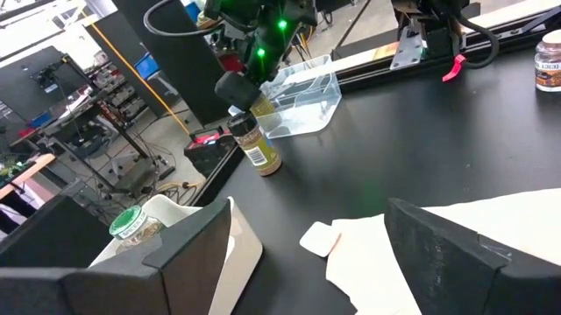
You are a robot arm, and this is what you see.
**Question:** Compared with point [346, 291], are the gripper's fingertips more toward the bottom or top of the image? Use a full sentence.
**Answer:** The gripper's fingertips are closer to the top edge than point [346, 291].

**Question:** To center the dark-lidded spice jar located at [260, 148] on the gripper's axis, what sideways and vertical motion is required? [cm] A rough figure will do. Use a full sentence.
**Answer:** The sideways and vertical offset from the gripper's axis to the dark-lidded spice jar located at [260, 148] is 5cm left and 8cm down.

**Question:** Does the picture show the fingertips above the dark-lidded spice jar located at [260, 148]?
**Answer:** No.

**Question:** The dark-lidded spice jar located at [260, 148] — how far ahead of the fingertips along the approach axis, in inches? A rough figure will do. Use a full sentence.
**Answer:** Moving straight along its axis, the tool tip reaches the level of the dark-lidded spice jar located at [260, 148] after 13in.

